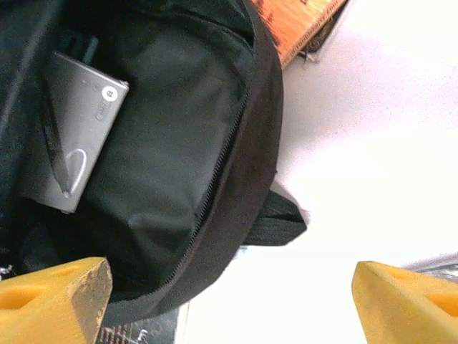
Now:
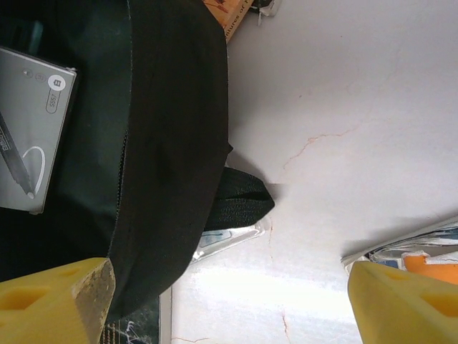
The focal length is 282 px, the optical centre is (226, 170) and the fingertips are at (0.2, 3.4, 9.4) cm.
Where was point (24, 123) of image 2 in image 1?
[74, 126]
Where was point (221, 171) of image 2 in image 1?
[267, 192]
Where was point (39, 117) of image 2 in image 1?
[88, 122]
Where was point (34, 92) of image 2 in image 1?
[88, 99]
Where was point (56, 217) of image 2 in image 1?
[86, 219]
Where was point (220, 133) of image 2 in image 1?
[274, 157]
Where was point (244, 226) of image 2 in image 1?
[276, 245]
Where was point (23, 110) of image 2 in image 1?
[75, 114]
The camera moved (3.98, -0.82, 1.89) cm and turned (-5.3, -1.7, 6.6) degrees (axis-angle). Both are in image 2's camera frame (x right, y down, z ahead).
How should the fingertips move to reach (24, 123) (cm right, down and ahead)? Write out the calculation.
Same point in image 1: (74, 126)
Lens distortion: small
With the camera's turn undone = (74, 126) rotated by (5.3, 1.7, -6.6) degrees = (77, 117)
Disparity in x = 77 - 24 = 53 px
Pixels from centre = 77 - 226 = -149 px
Depth = (focal length * move right - pixels from centre * move ahead) / disparity = (282 * 3.98 - (-149) * 1.89) / 53 = (1122.36 - (-281.61)) / 53 = 1403.97 / 53 = 26.5 cm
Right of the camera ≈ -19.3 cm
Down from the camera ≈ -4.5 cm
Offset = (right, down, depth) - fingertips = (-19.3, -4.5, 26.5) - (0.2, 3.4, 9.4) = (-19.5, -7.9, 17.1) cm
Between the fingers? no
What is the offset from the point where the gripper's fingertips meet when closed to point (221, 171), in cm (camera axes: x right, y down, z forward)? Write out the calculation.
Same point in image 1: (267, 192)
Lens distortion: small
With the camera's turn undone = (267, 192) rotated by (5.3, 1.7, -6.6) degrees = (276, 161)
Disparity in x = 276 - 221 = 55 px
Pixels from centre = 276 - 226 = 50 px
Depth = (focal length * move right - pixels from centre * move ahead) / disparity = (282 * 3.98 - 50 * 1.89) / 55 = (1122.36 - 94.5) / 55 = 1027.86 / 55 = 18.7 cm
Right of the camera = (x - centre x) * depth / focal length = (221 - 226) * 18.7 / 282 = -0.3 cm
Down from the camera = (y - centre y) * depth / focal length = (171 - 170) * 18.7 / 282 = 0.1 cm
Offset = (right, down, depth) - fingertips = (-0.3, 0.1, 18.7) - (0.2, 3.4, 9.4) = (-0.5, -3.3, 9.3) cm
Between the fingers? no
